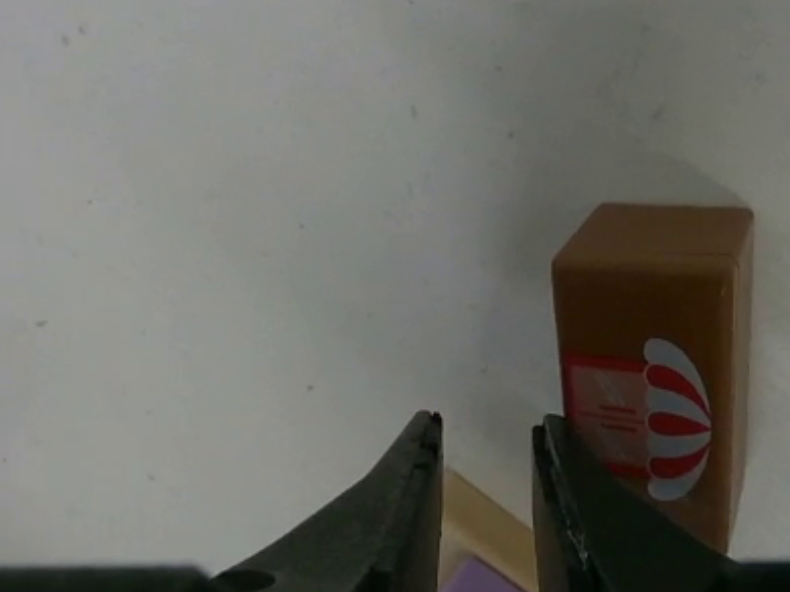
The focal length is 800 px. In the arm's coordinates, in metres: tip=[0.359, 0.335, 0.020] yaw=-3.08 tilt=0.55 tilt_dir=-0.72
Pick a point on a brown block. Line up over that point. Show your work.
Brown block: pixel (651, 278)
Where the gripper would land: (543, 350)
Offset right in the image: about 0.028 m
Offset up in the image: about 0.034 m
Image right, in the arm's axes = (cos(yaw), sin(yaw)) = (cos(-3.08), sin(-3.08)) = (-0.998, -0.062)
Image up, in the arm's axes = (-sin(yaw), cos(yaw)) = (0.062, -0.998)
Move = offset right * image right + offset up * image up = 0.028 * (-0.998, -0.062) + 0.034 * (0.062, -0.998) = (-0.026, -0.036) m
Goal = tip + move = (0.359, 0.335) + (-0.026, -0.036) = (0.333, 0.299) m
Length of the move = sqrt((-0.026)^2 + (-0.036)^2) = 0.044 m
Lined up already (within 0.02 m)? 0.044 >= 0.02, so no
